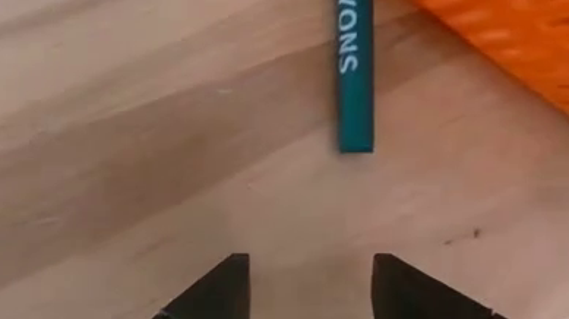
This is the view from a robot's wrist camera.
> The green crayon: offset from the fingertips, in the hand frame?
9 mm right / 49 mm up / 21 mm forward.
